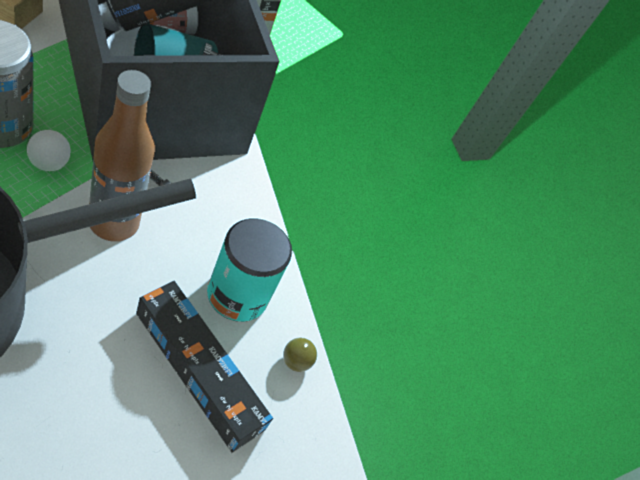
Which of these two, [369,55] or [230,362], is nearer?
[230,362]

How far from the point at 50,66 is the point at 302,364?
1.699ft

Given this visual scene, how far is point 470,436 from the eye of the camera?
1841mm

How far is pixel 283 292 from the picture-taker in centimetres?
91.2

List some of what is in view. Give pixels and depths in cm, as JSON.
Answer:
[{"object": "ball", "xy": [48, 150], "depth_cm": 86.9}, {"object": "can", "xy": [248, 269], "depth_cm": 78.4}]

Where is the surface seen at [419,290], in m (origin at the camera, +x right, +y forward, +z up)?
(0.266, 2.039, -0.135)

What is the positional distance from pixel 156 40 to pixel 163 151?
0.441 feet

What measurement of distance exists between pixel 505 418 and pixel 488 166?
32.97 inches

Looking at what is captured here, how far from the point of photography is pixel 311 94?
2.328 m

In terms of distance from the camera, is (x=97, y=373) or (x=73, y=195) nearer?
(x=97, y=373)

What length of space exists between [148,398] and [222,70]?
37.0 cm

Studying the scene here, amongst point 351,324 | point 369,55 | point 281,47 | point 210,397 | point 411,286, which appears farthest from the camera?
point 369,55

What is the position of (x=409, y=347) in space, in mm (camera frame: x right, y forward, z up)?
(227, 1929, -272)

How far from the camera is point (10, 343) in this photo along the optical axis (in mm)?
773

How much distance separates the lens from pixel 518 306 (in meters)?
2.111

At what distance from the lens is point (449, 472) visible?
5.814ft

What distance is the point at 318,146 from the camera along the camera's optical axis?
221.8cm

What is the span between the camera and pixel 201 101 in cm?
89.5
